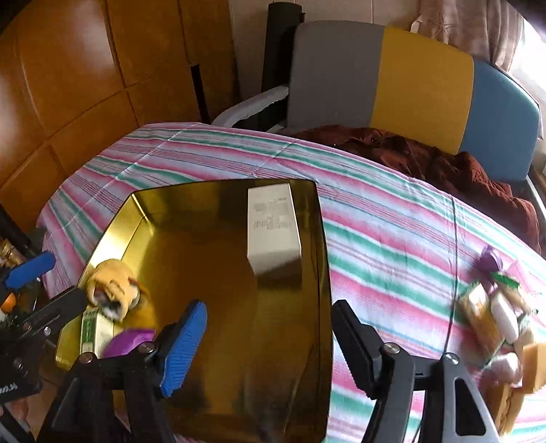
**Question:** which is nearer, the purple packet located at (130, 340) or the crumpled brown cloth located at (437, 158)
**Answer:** The purple packet is nearer the lens.

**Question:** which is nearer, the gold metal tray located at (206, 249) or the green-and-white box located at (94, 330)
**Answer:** The green-and-white box is nearer the lens.

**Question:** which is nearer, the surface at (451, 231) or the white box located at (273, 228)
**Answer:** The white box located at (273, 228) is nearer the lens.

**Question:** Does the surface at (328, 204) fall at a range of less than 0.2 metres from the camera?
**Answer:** no

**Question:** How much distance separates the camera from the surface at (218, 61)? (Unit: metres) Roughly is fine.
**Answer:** Somewhere near 1.03 metres.

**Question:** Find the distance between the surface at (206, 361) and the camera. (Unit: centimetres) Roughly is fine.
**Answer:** About 18 centimetres from the camera.

